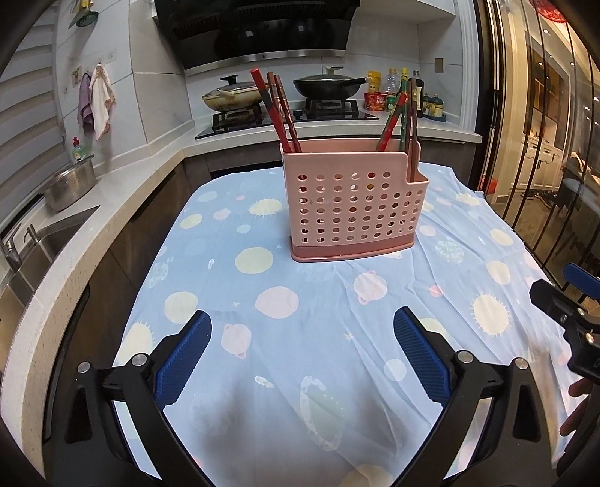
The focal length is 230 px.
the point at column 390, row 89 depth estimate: 108.0 cm.
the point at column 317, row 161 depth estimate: 22.4 cm.
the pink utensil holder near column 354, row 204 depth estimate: 25.9 cm.
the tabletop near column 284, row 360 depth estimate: 20.4 cm.
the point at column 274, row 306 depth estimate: 25.4 cm.
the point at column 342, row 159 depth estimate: 22.2 cm.
